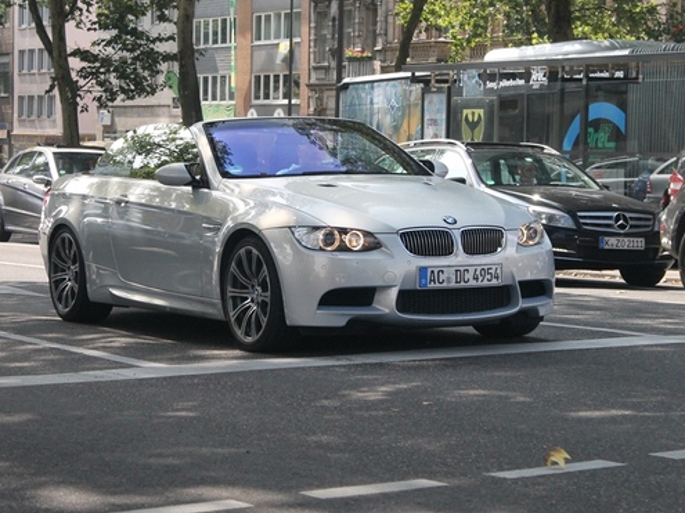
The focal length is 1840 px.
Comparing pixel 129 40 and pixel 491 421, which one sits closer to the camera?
pixel 491 421

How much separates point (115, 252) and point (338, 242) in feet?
9.10

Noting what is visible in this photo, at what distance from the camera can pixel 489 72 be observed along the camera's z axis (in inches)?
1244

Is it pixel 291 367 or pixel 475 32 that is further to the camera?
pixel 475 32

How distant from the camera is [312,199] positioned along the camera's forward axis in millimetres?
10890

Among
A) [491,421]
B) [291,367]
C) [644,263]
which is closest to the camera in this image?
[491,421]

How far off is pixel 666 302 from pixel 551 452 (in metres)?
8.96

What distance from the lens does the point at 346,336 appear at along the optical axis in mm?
12071

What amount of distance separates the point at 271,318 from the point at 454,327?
53.1 inches

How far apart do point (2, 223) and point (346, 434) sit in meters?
26.3

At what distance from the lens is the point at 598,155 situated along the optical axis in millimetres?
29039

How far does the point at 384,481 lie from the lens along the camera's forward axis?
262 inches

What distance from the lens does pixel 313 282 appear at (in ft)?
34.7

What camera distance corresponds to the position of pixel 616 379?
379 inches

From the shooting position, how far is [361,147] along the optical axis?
40.5 ft

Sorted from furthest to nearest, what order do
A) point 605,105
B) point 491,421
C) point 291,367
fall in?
point 605,105
point 291,367
point 491,421

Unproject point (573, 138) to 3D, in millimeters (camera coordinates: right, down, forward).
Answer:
(3699, -1883, 29475)

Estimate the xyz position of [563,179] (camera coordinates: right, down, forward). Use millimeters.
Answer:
(2426, -849, 20177)

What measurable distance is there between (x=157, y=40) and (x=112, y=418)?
48.9m

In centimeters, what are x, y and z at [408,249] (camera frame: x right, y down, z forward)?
(38, -4, 1060)

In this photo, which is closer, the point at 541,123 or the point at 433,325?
the point at 433,325

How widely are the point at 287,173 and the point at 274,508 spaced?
5.79m

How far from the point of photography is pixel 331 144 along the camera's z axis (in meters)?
12.2
